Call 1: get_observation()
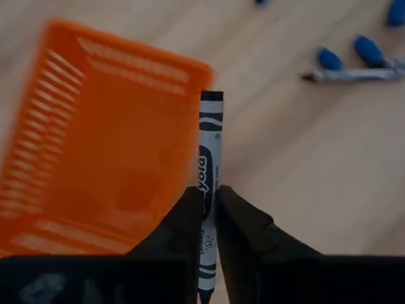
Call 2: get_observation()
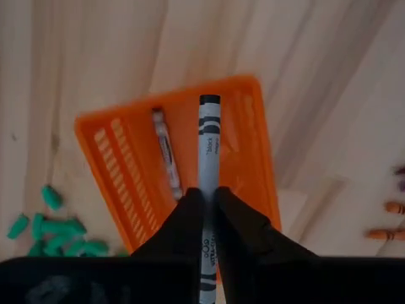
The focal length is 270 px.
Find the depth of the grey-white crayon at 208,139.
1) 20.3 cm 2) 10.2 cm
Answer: 2
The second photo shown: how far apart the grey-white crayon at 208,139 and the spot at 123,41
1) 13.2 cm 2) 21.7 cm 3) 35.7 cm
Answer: 1
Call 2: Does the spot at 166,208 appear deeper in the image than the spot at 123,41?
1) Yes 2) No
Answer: 1
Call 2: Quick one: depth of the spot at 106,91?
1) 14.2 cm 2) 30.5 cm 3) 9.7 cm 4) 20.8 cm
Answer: 4
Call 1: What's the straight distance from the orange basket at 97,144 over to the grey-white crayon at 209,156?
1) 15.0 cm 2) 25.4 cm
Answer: 1
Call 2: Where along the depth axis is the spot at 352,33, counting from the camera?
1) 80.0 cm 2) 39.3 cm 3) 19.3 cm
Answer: 3
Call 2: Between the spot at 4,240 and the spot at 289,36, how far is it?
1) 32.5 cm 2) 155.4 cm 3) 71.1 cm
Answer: 1
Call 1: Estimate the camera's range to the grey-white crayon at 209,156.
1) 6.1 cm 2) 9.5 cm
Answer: 2
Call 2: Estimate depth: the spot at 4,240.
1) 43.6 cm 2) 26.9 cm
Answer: 2
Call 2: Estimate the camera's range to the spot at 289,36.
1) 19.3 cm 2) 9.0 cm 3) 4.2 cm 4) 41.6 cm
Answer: 1
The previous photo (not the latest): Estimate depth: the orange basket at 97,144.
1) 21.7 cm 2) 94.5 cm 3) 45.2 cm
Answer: 1
